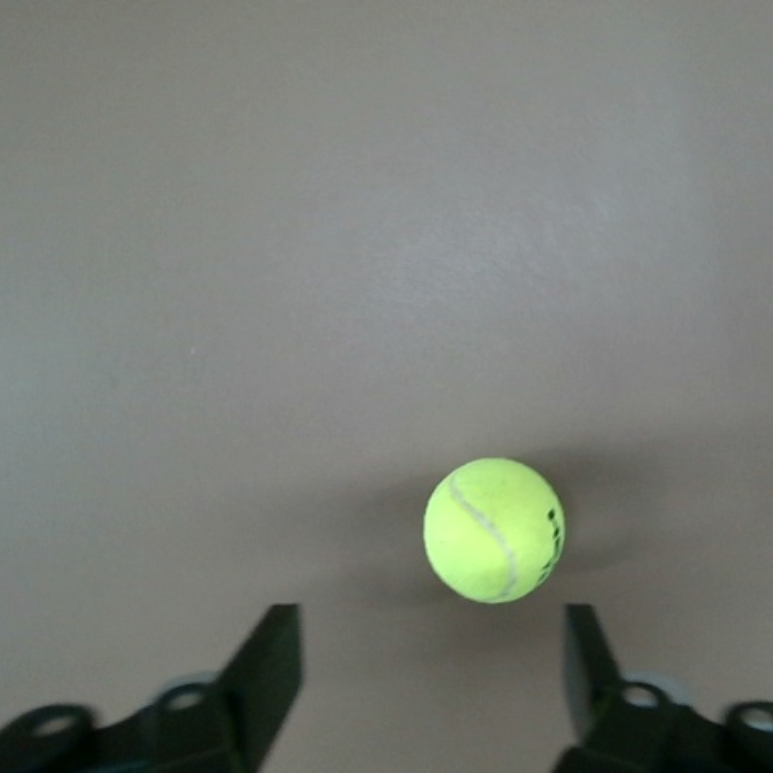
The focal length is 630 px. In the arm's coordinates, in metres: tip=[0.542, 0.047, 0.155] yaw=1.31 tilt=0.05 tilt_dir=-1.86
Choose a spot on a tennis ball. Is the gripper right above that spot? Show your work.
Tennis ball: at (495, 529)
Where the gripper would land: (458, 519)
Gap right in the image ≈ 0.015 m
Gap up in the image ≈ -0.003 m
Image right, in the arm's axes = (cos(yaw), sin(yaw)) = (cos(1.31), sin(1.31)) = (0.258, 0.966)
Image up, in the arm's axes = (-sin(yaw), cos(yaw)) = (-0.966, 0.258)
Move = gap right × image right + gap up × image up = 0.015 × (0.258, 0.966) + (-0.003) × (-0.966, 0.258) = (0.007, 0.014) m
Goal = tip + move = (0.542, 0.047) + (0.007, 0.014) = (0.549, 0.061) m
Distance to move = √(0.007² + 0.014²) = 0.016 m
Lined up (within 0.02 m)? 0.016 < 0.02, so yes
